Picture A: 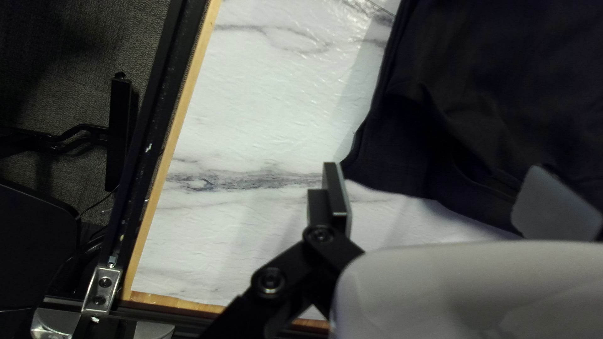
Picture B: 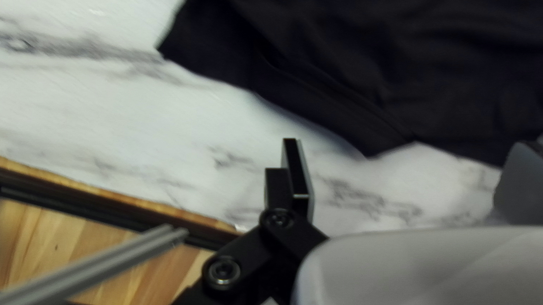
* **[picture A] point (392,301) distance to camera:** 7 centimetres.
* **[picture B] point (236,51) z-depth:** 33 centimetres.
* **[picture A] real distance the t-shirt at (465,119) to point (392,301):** 20 centimetres.
